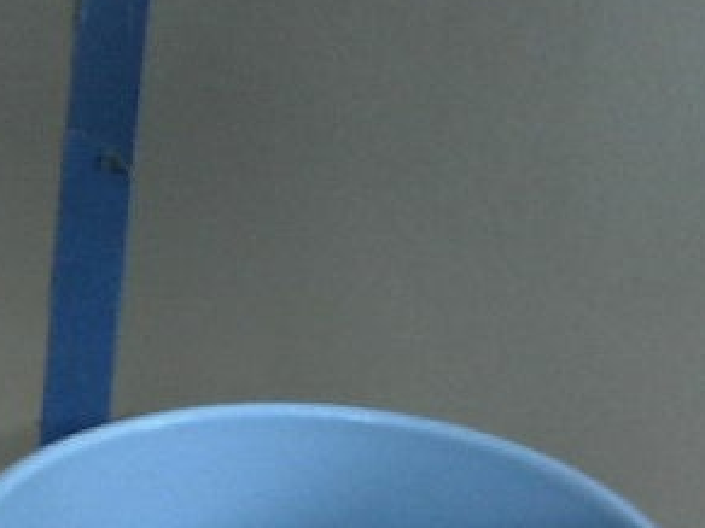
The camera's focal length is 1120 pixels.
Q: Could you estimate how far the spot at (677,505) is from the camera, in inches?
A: 7.4
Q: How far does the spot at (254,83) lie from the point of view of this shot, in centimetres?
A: 16.7
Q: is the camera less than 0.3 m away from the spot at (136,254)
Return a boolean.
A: True
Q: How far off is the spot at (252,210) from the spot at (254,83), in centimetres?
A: 1.9
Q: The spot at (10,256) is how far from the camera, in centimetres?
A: 16.0
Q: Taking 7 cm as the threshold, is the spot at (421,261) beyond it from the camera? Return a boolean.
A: True
